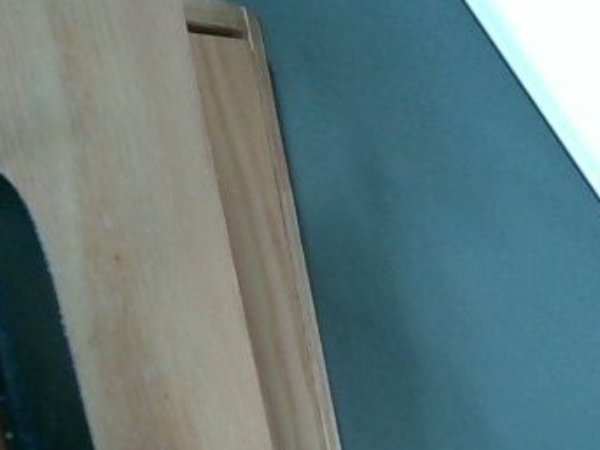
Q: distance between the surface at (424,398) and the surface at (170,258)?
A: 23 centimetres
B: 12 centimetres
A
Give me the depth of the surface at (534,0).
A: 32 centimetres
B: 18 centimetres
A
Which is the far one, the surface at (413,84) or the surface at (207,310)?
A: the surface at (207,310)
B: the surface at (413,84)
B
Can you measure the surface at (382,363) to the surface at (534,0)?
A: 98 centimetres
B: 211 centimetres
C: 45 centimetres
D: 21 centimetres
D
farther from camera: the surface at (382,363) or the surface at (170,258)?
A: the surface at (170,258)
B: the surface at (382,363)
B
